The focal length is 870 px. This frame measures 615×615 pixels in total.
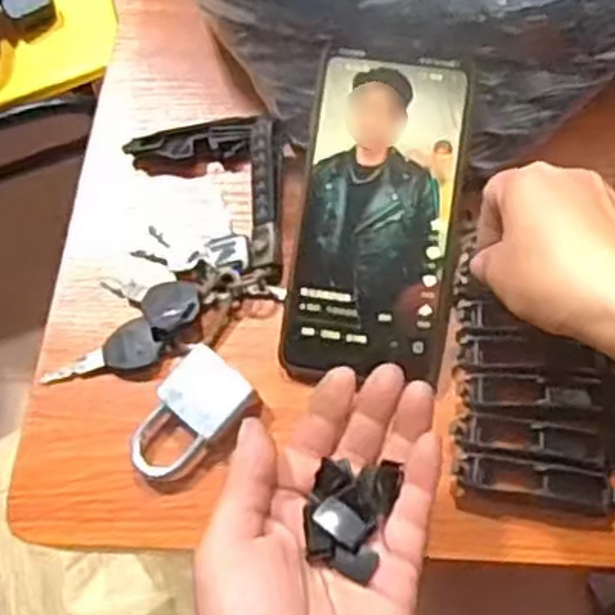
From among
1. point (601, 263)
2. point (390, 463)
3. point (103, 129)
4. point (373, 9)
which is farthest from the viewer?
point (103, 129)

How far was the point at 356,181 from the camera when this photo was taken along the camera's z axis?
1.403 feet

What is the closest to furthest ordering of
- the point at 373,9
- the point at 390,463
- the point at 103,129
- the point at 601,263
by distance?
the point at 601,263
the point at 390,463
the point at 373,9
the point at 103,129

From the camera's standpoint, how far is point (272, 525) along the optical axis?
0.349 metres

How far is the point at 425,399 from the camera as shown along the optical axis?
0.362 metres

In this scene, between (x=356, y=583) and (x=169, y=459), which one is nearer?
(x=356, y=583)

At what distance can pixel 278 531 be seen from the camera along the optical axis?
1.134 ft

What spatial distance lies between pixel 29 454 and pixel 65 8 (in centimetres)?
65.0

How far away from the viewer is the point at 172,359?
0.449 m

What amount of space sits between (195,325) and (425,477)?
159 mm

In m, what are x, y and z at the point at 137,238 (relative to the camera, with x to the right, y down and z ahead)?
(-0.090, -0.038, 0.477)

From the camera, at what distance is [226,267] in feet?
1.496

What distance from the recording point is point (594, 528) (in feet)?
1.302

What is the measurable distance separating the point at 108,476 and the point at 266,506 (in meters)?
0.119

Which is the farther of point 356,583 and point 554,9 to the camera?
point 554,9

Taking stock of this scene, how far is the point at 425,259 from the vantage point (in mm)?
420

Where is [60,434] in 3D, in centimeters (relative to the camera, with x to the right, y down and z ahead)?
(-11.8, 6.0, 44.9)

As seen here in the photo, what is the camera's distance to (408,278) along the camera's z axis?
0.422 meters

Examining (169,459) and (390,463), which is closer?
(390,463)

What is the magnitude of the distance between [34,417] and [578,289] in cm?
27.7

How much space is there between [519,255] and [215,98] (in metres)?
0.239

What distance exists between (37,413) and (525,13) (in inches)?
12.11

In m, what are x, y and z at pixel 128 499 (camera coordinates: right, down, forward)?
(-0.082, 0.088, 0.435)
